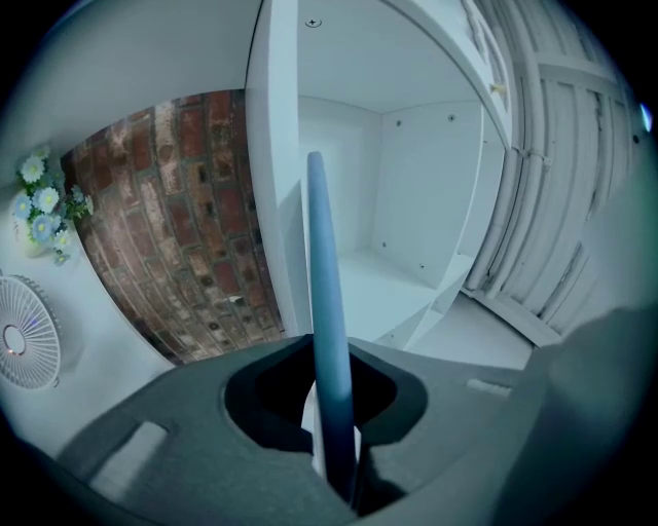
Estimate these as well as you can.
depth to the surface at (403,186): 0.325 m
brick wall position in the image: (186,226)
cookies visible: no
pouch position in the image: pouch not visible
